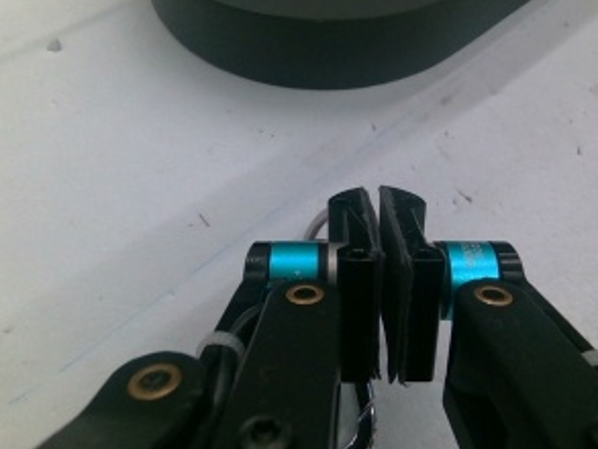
Which is nearer in depth, the spot at 317,307 or the tray wall at 339,47? the spot at 317,307
What depth would a depth sensor at the camera report for the spot at 582,117 in millimetres? 151 mm
How far into the scene is the spot at 456,394, counting from the camera in millimetres? 74 mm
Now determine: the spot at 354,31 or the spot at 570,45, which is farther from the camera? the spot at 570,45
what depth is the spot at 41,84 at
Give it in millimetres. 168 mm
Depth to the spot at 305,158, please. Give it in millimetres. 148 mm
Can you estimate how far the spot at 570,45 is from the tray wall at 339,47 in millimetres? 99 mm
Please estimate how far the spot at 582,117 lies from the spot at 317,307. Give it in millimetres. 138 mm
